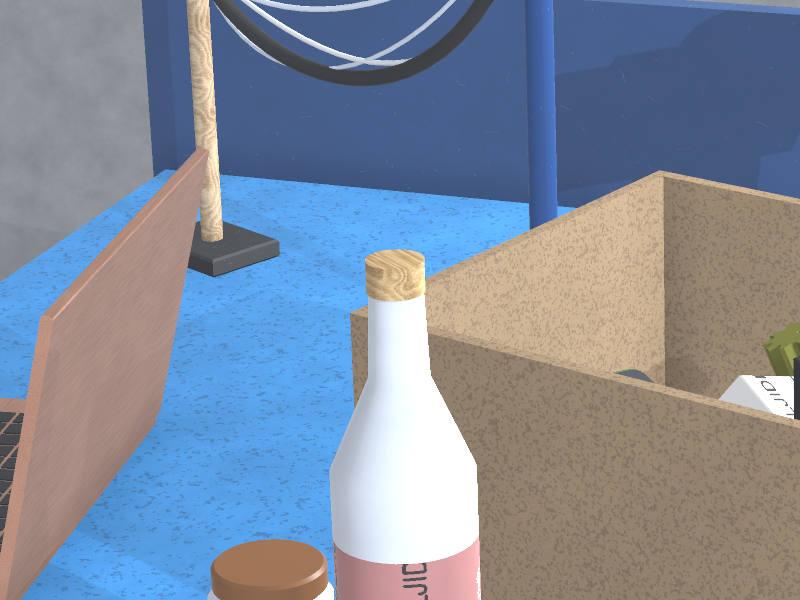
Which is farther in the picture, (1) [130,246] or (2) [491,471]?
(1) [130,246]

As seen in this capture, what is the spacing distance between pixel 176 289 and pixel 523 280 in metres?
0.35

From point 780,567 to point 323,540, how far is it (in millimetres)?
461

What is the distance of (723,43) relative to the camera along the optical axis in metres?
2.48

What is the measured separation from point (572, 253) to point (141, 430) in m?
0.40

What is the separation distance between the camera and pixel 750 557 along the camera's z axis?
5.261 feet

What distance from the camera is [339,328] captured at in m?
2.34

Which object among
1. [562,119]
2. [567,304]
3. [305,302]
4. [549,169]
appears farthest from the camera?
[562,119]

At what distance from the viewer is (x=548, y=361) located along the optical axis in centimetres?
165.6

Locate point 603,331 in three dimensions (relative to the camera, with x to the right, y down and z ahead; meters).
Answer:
(0.125, 0.019, 1.921)

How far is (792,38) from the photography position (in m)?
2.45

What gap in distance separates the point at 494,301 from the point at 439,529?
0.26 m

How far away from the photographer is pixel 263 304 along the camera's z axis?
2.39 metres

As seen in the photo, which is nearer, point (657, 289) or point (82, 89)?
point (657, 289)

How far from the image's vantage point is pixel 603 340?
1.92 metres

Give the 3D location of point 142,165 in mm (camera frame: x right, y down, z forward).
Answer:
(-374, -196, 4556)

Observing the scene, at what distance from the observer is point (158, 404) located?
2165mm
